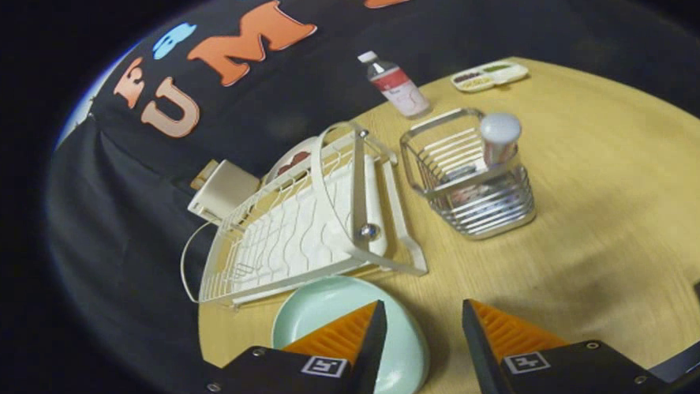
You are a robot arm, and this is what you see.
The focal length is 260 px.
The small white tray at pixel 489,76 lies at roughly 38.6 centimeters from the camera.
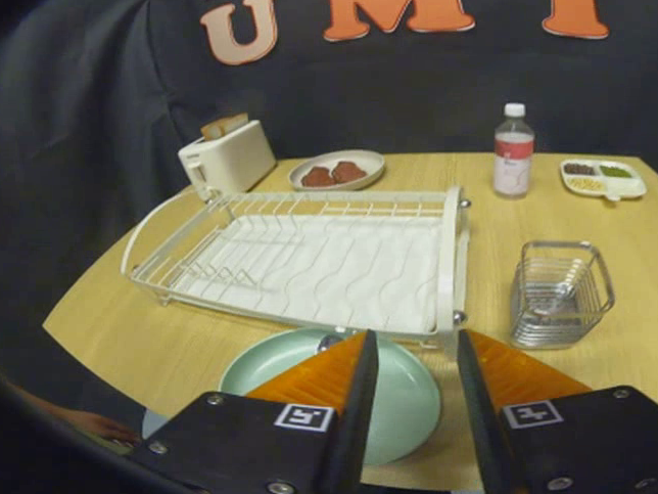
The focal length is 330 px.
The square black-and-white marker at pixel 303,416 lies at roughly 8.0 centimeters from the camera.
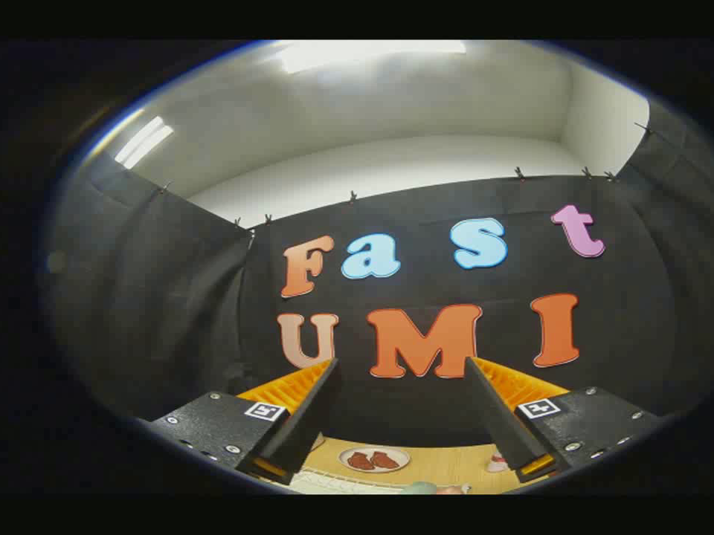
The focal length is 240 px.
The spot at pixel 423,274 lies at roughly 76.2 centimeters from the camera.
